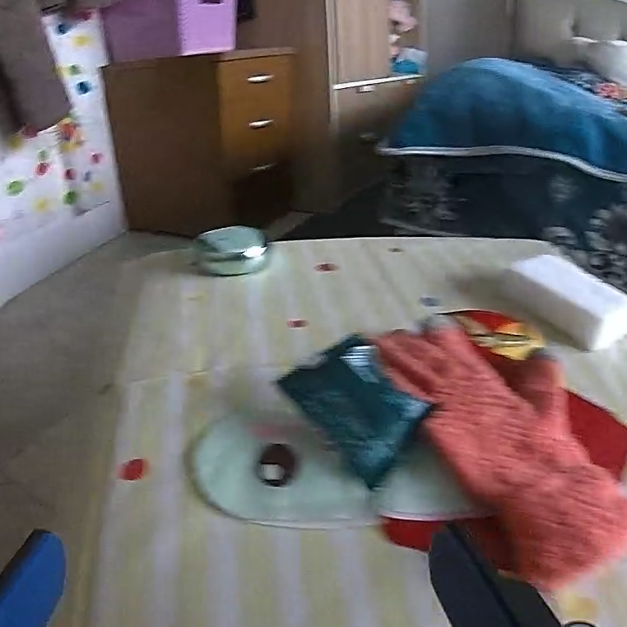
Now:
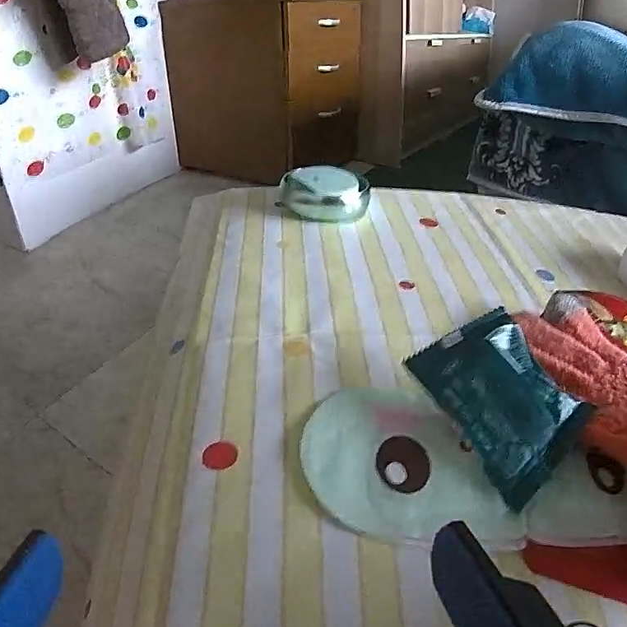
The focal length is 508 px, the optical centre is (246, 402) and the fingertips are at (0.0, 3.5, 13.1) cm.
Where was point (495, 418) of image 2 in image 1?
[351, 422]
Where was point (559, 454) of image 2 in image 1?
[405, 445]
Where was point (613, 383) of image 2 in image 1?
[455, 385]
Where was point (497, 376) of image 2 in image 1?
[350, 388]
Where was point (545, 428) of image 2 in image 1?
[393, 425]
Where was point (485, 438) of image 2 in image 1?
[346, 438]
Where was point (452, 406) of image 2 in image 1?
[317, 415]
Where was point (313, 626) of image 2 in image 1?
[204, 593]
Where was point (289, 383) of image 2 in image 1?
[190, 411]
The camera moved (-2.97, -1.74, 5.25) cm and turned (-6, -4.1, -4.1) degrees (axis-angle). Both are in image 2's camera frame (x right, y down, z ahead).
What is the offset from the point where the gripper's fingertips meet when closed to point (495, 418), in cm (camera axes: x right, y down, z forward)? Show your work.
Same point in image 1: (351, 422)
Lens distortion: too large to triangulate
Estimated depth ≈ 18.0 cm
Right of the camera ≈ 9.6 cm
Down from the camera ≈ 0.6 cm
Offset = (right, down, depth) − fingertips = (9.6, 0.6, 18.0) − (0.0, 3.5, 13.1) = (9.6, -2.9, 4.9) cm
Between the fingers? no
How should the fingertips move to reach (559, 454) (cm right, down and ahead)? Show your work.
Same point in image 1: (405, 445)
Lens distortion: too large to triangulate
Estimated depth ≈ 17.0 cm
Right of the camera ≈ 12.2 cm
Down from the camera ≈ 2.0 cm
Offset = (right, down, depth) − fingertips = (12.2, 2.0, 17.0) − (0.0, 3.5, 13.1) = (12.2, -1.5, 3.9) cm
Between the fingers? no
